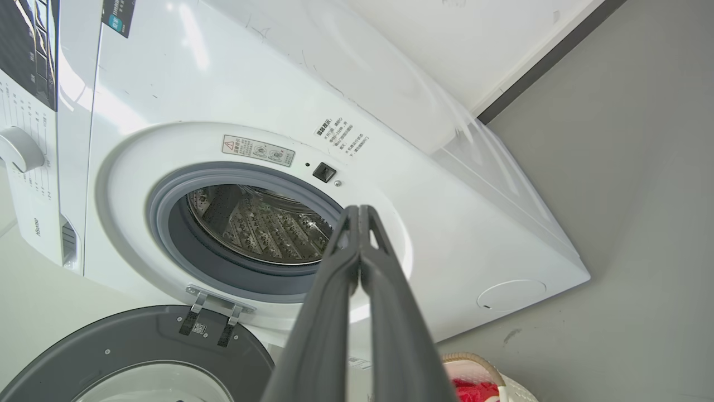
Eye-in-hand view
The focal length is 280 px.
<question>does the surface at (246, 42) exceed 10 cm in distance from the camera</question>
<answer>yep</answer>
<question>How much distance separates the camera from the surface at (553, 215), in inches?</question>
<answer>22.5</answer>
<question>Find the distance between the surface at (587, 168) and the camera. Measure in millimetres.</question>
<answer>553</answer>
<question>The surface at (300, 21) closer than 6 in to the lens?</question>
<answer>nope</answer>
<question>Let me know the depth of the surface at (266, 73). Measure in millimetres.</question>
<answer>244</answer>
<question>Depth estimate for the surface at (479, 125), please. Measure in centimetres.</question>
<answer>73.2</answer>
